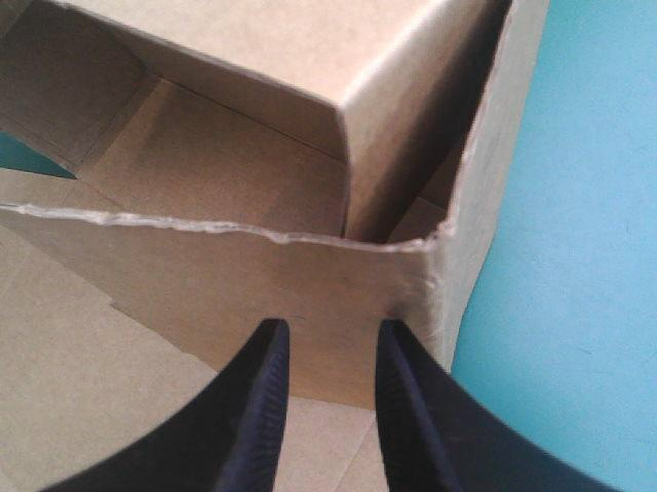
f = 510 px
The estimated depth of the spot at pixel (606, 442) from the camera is 9 inches.
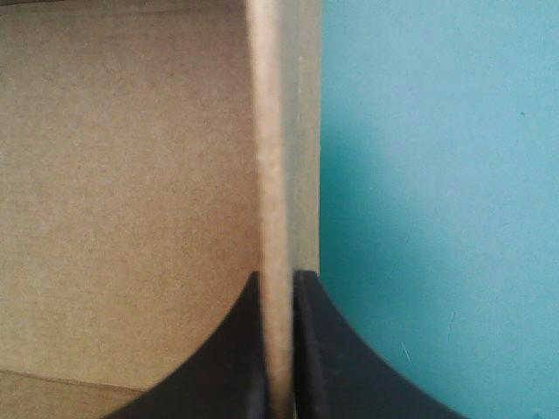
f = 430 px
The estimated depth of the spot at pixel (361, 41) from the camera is 11 inches.
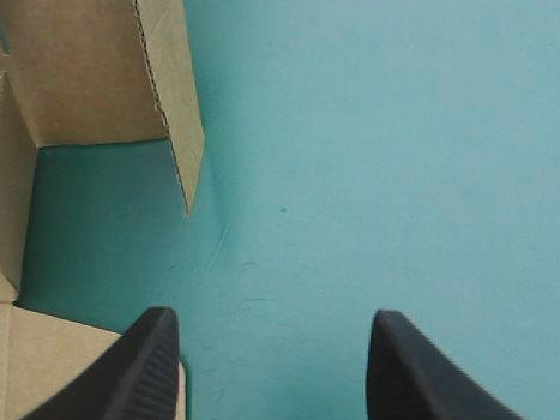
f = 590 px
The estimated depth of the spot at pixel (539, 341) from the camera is 13 inches.
